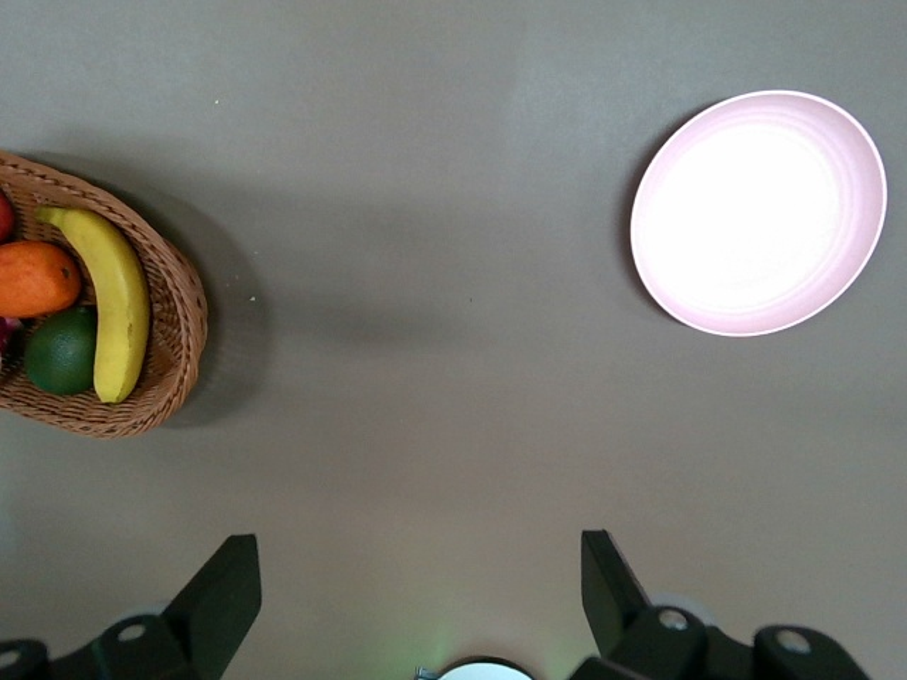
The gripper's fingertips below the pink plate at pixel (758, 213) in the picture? Yes.
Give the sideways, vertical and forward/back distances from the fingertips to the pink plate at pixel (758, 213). Right by 268 millimetres, up by 133 millimetres, forward by 309 millimetres.
